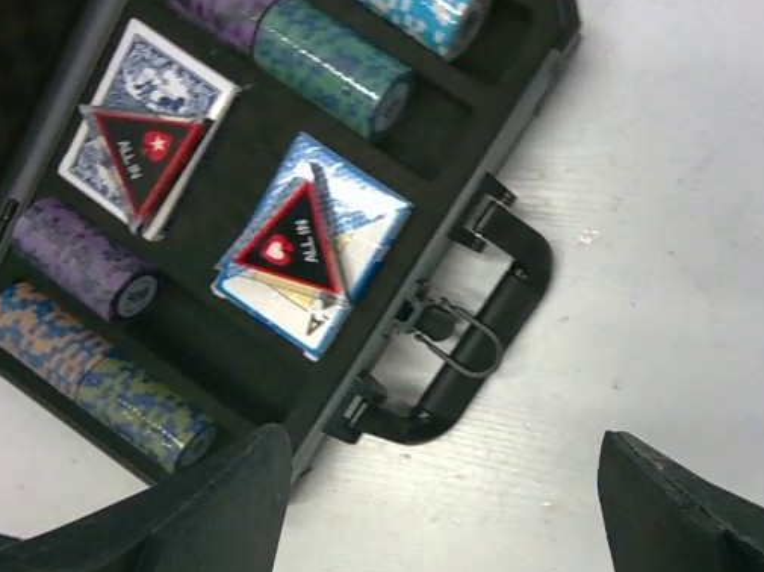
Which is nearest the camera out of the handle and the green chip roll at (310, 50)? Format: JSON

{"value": "green chip roll"}

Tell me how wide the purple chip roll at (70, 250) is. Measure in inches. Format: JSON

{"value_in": 1.4}

